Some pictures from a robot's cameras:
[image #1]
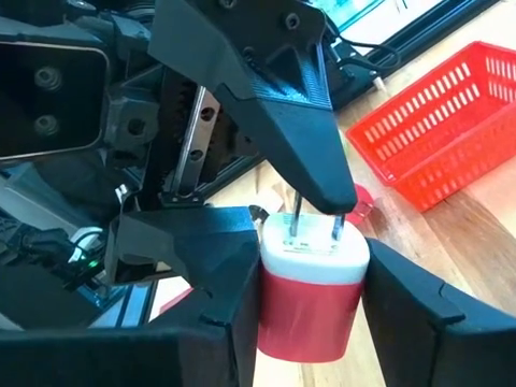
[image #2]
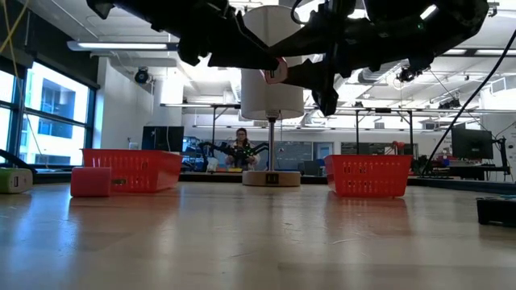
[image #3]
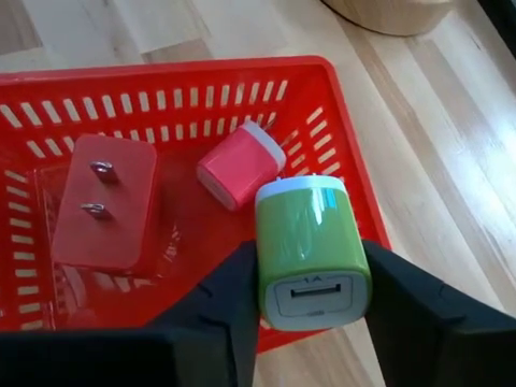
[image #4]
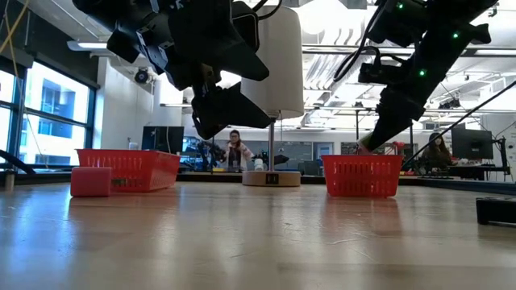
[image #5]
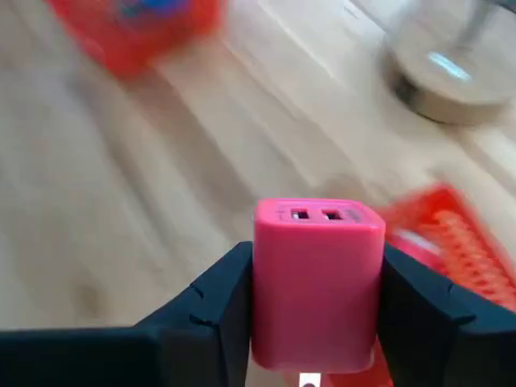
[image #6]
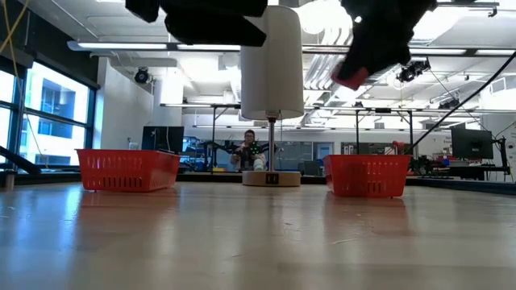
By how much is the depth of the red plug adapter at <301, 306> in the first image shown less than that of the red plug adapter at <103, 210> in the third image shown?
0.031 m.

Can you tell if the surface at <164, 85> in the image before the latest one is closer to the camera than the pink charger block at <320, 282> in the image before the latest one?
No.

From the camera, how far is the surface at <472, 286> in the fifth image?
0.231 m.

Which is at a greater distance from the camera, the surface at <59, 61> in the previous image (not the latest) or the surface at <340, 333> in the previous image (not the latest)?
The surface at <59, 61> in the previous image (not the latest).

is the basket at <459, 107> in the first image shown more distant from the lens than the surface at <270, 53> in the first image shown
Yes.

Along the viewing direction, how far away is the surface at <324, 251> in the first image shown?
0.089 m.

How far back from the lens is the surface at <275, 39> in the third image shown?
0.224 m.

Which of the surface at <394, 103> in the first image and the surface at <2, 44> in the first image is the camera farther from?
The surface at <394, 103> in the first image.

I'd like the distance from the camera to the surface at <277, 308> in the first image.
0.091 m.

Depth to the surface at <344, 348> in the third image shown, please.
0.181 m.

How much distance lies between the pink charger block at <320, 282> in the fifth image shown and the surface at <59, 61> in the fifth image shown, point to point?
0.407 m.

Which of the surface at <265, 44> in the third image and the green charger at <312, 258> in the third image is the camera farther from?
The surface at <265, 44> in the third image.

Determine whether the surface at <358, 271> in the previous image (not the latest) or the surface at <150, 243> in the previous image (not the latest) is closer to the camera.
The surface at <358, 271> in the previous image (not the latest).

